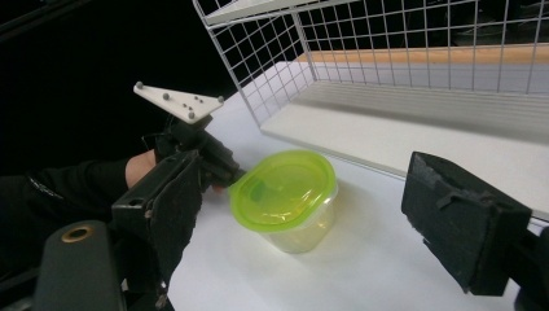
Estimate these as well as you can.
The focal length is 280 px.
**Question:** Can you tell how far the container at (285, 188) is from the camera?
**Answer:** about 285 millimeters

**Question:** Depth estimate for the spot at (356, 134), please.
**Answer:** about 367 millimeters

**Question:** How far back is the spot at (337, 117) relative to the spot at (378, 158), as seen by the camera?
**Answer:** about 95 millimeters

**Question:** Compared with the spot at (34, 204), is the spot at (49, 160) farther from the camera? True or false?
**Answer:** true

